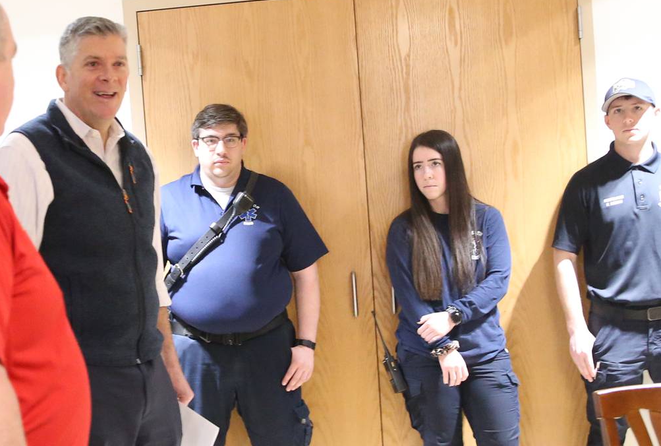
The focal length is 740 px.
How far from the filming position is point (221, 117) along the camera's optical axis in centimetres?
280

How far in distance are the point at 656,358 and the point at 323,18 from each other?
6.12ft

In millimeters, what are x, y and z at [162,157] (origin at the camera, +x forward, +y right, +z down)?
(3126, -719, -281)

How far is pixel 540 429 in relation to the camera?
316 cm

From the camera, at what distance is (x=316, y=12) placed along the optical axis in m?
3.08

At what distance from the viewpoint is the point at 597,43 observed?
311cm

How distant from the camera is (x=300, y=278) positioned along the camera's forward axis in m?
2.97

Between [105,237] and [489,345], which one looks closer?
[105,237]

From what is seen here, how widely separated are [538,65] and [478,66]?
25 cm

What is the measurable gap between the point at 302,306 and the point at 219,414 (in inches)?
20.8

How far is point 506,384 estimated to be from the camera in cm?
288

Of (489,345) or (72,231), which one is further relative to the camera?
(489,345)

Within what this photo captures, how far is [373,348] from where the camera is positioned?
124 inches

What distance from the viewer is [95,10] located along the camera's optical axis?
3112 millimetres

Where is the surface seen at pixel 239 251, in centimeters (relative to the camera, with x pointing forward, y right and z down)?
(278, -35, 11)

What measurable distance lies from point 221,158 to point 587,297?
160 cm

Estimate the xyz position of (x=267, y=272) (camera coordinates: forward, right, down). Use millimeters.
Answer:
(2812, -240, 190)

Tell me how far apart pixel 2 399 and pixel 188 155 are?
2200mm

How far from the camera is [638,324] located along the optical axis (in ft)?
9.39

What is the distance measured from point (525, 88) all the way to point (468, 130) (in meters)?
0.29
